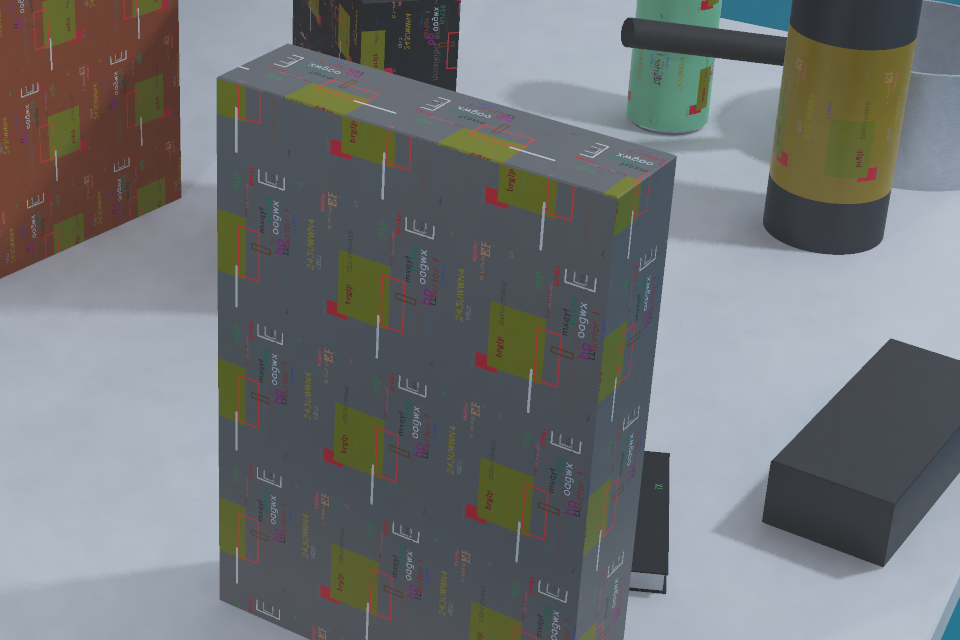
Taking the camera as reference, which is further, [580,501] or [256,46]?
[256,46]

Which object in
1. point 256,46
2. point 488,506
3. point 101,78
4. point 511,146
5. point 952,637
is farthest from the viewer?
point 952,637

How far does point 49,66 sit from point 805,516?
56.9 cm

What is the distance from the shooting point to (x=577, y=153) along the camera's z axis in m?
0.880

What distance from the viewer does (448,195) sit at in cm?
88.9

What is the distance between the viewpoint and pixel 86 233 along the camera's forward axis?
4.662ft

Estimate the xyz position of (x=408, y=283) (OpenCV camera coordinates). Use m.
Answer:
(-0.032, -0.016, 0.920)

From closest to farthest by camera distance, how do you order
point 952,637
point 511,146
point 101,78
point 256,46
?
point 511,146 → point 101,78 → point 256,46 → point 952,637

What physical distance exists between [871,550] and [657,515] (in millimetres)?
118

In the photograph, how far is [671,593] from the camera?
110.1 cm

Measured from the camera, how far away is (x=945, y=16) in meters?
1.671

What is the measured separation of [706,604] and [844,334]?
0.329 m

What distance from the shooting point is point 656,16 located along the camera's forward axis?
1.596 m

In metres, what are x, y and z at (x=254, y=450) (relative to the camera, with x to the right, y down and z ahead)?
(-0.111, 0.064, 1.015)

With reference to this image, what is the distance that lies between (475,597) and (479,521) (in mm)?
43

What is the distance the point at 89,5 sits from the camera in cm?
135.1

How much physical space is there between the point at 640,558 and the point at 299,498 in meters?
0.202

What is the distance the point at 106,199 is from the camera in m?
1.426

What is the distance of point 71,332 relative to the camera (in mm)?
1311

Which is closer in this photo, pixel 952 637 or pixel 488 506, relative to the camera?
pixel 488 506

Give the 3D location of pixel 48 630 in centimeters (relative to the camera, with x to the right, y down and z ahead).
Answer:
(-21.8, 15.7, 104.3)

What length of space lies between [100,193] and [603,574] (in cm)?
59.7

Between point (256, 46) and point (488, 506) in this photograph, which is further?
point (256, 46)
